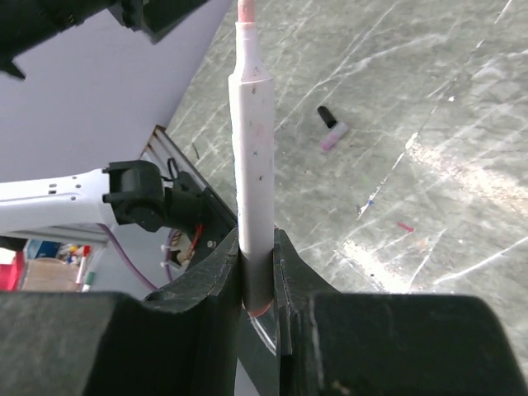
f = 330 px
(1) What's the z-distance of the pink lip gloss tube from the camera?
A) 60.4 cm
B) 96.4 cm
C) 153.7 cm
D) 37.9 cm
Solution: D
